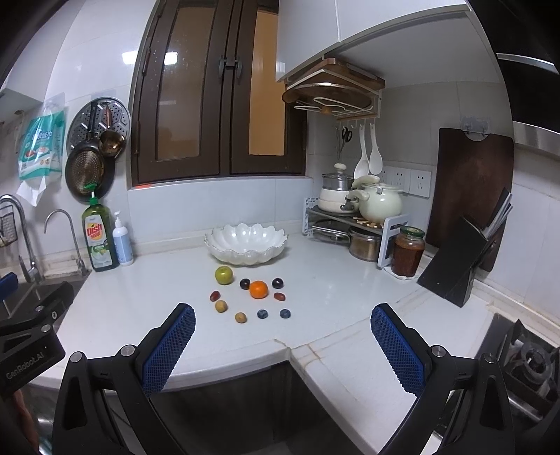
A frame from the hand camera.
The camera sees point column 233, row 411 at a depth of 36.9 centimeters.
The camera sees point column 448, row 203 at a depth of 51.9 centimeters.
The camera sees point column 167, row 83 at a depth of 59.5 centimeters.
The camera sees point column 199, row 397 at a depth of 30.9 centimeters.
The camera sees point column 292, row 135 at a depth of 90.5 centimeters.
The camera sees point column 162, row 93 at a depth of 60.5 centimeters.
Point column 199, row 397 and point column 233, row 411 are 12.0 centimeters apart.
